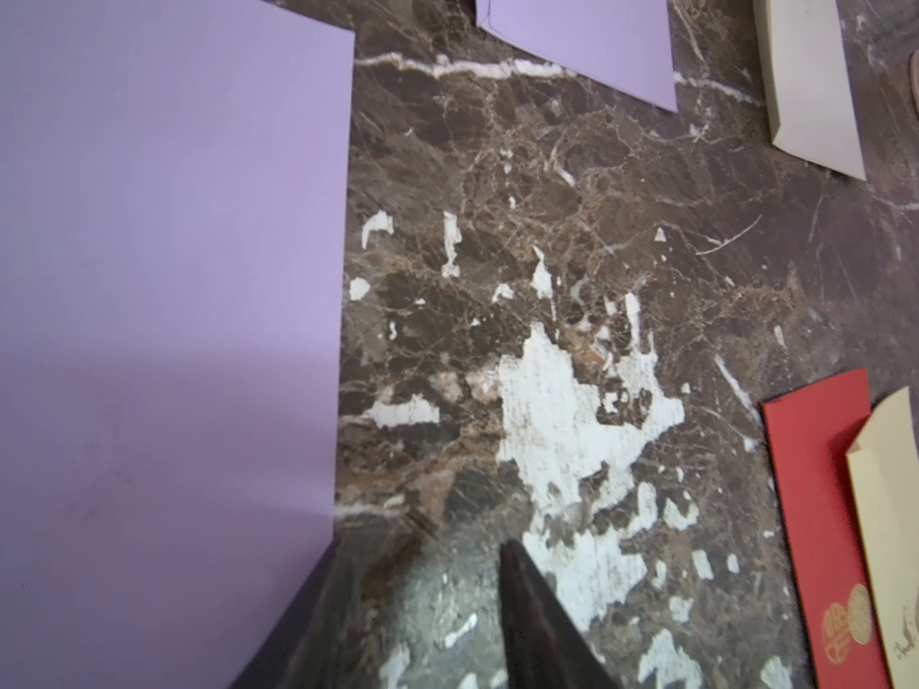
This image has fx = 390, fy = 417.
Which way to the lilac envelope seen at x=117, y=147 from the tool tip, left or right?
Left
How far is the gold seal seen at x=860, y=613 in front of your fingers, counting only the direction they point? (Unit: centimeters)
5.5 cm
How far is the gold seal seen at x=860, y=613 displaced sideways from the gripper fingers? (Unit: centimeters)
Right by 22.3 cm
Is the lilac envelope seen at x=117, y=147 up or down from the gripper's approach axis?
Up
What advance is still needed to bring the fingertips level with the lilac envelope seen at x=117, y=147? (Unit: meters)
0.035 m
